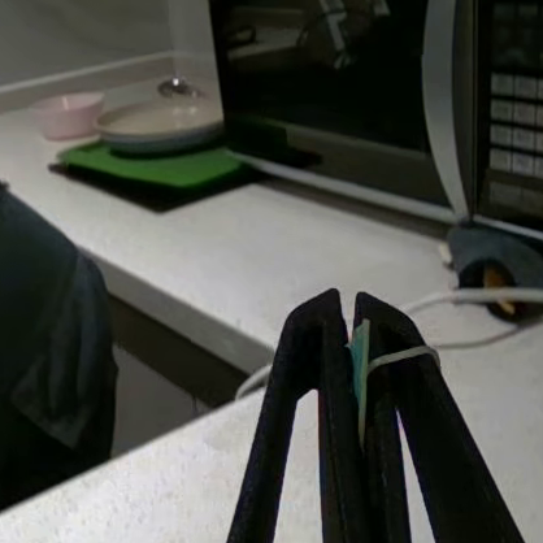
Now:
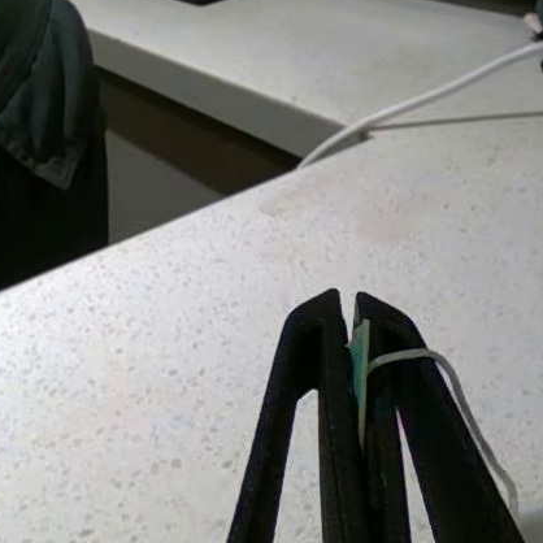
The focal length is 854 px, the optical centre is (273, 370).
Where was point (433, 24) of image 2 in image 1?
[361, 244]
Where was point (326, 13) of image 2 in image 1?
[269, 228]
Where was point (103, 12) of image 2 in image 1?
[73, 218]
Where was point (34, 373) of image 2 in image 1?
out of view
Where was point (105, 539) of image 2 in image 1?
out of view
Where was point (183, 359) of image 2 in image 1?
out of view
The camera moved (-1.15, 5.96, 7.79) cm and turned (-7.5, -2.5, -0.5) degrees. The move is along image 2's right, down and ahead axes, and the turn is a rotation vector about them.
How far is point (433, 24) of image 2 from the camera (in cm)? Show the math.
Same point in image 1: (361, 244)
Lens distortion: small
Corrected for the turn = (361, 244) rotated by (7.5, 2.5, 0.5) degrees = (404, 127)
Parallax in y = 127 - 24 = 103 px
Pixels from centre = 127 - 370 = -243 px
Depth = (focal length * move down - pixels from centre * move ahead) / parallax = (854 * 5.96 - (-243) * 7.79) / 103 = (5089.84 - (-1892.97)) / 103 = 6982.81 / 103 = 67.8 cm
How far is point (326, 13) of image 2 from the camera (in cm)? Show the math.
Same point in image 1: (269, 228)
Lens distortion: small
Corrected for the turn = (269, 228) rotated by (7.5, 2.5, 0.5) degrees = (309, 110)
Parallax in y = 110 - 13 = 97 px
Pixels from centre = 110 - 370 = -260 px
Depth = (focal length * move down - pixels from centre * move ahead) / parallax = (854 * 5.96 - (-260) * 7.79) / 97 = (5089.84 - (-2025.4)) / 97 = 7115.24 / 97 = 73.4 cm
